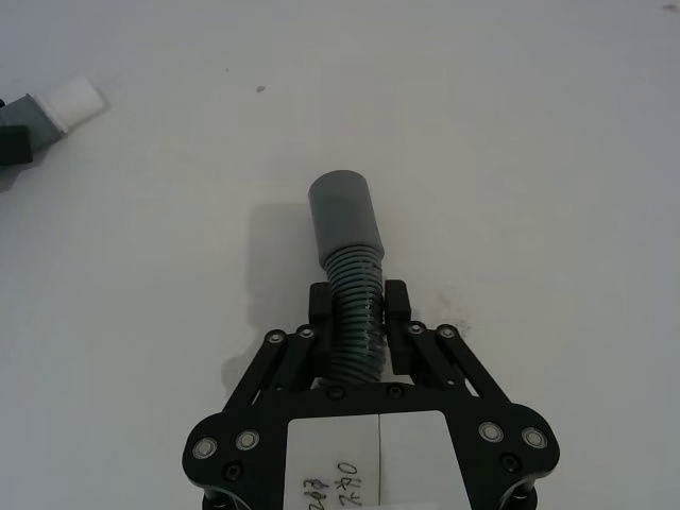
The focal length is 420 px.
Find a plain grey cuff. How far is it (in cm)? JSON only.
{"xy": [341, 213], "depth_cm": 17.7}
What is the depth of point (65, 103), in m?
0.217
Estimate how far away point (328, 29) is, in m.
0.250
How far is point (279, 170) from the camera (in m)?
0.208
